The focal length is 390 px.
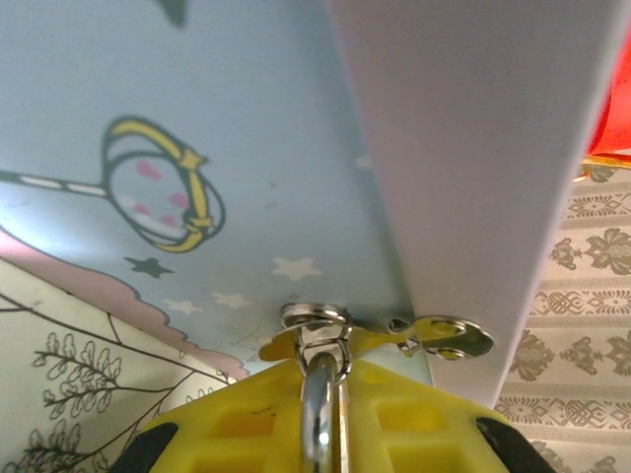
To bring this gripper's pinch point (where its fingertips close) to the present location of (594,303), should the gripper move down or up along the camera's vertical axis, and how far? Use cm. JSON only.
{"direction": "down", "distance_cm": 5.6}

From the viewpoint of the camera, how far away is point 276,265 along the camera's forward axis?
0.062 meters

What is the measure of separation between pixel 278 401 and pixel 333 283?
0.025m

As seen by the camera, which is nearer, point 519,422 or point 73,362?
point 73,362

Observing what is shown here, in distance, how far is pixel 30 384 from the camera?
6.2cm

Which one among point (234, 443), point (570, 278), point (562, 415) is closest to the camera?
point (234, 443)

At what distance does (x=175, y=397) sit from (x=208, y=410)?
31mm

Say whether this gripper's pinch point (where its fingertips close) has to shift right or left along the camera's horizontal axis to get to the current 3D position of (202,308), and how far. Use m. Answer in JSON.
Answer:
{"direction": "left", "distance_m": 0.025}

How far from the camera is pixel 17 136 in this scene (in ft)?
0.141

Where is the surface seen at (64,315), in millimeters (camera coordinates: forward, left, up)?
(68, 46, -14)

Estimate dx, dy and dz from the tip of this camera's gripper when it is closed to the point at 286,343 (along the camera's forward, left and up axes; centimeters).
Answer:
(-1.3, 0.9, 1.2)

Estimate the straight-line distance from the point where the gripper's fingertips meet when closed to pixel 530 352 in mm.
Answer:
537

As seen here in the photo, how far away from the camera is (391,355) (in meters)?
0.095

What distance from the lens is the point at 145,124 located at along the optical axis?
4.1 centimetres

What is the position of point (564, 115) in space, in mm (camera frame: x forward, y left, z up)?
(38, -24, 12)

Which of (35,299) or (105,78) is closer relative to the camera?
(105,78)

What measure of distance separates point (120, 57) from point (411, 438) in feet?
0.205

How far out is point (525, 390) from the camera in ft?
1.686

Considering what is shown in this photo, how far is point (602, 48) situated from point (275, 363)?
95 mm

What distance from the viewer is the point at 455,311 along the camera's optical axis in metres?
0.070

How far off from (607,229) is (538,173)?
0.640 m

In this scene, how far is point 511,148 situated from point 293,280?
39 mm

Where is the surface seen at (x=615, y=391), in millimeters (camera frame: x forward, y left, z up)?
(484, -378, -197)

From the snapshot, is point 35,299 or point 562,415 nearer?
point 35,299

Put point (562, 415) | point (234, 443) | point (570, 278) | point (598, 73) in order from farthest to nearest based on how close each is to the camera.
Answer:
point (570, 278)
point (562, 415)
point (234, 443)
point (598, 73)

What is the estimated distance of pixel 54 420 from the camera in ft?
0.214

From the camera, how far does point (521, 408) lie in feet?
1.668
